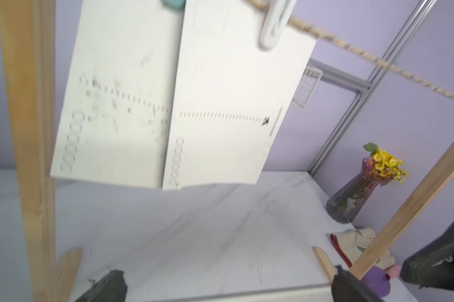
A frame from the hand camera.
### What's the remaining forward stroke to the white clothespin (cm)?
8.9 cm.

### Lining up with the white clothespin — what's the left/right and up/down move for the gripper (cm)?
Right 2.8 cm and up 11.0 cm.

